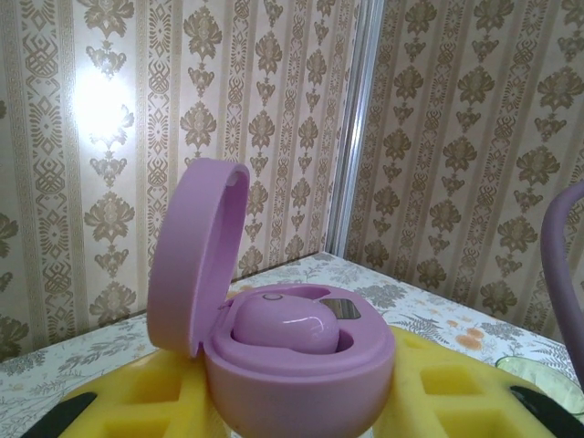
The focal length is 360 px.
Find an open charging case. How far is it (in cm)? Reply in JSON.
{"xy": [301, 383], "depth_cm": 5.6}
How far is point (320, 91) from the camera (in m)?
0.777
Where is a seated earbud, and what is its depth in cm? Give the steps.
Location: (287, 328)
Edge pixels: (236, 314), (338, 330)
Apparent span = √((338 − 236)² + (330 − 314)²) = 103 px
Real span ≈ 2.1 cm
Distance = focal length × real span ÷ apparent span = 360 × 2.1 ÷ 103 = 7.3 cm
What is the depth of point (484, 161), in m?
0.708
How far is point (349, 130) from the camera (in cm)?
86.6
